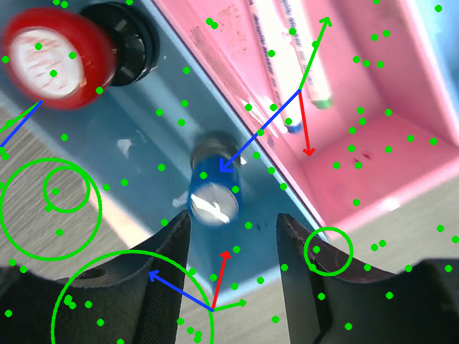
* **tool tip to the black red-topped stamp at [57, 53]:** 99 millimeters.
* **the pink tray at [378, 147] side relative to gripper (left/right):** Right.
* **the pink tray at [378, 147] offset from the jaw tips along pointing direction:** 44 millimeters.
